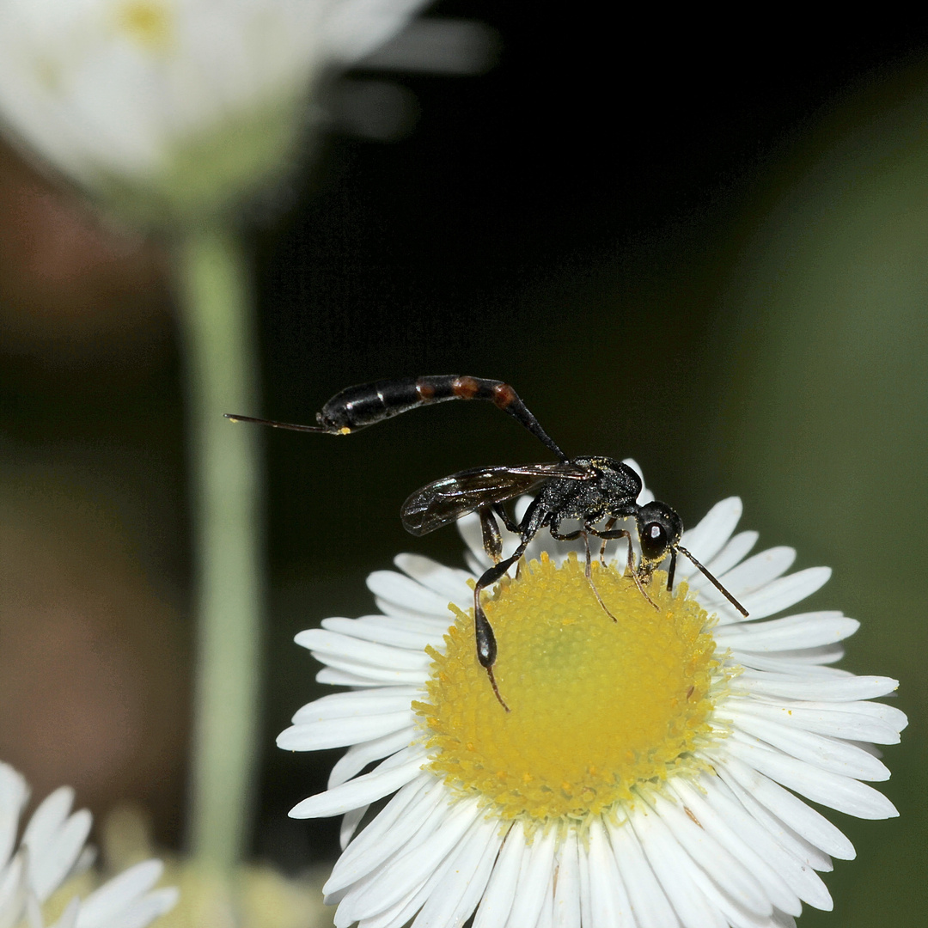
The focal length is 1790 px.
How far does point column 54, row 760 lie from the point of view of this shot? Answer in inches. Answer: 2.6 inches
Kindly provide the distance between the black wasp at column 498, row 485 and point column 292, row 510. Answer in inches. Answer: 0.9 inches
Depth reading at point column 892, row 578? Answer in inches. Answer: 2.3 inches
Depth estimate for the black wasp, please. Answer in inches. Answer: 1.8 inches
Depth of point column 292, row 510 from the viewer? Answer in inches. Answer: 2.7 inches
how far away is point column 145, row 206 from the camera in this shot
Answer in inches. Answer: 2.0 inches
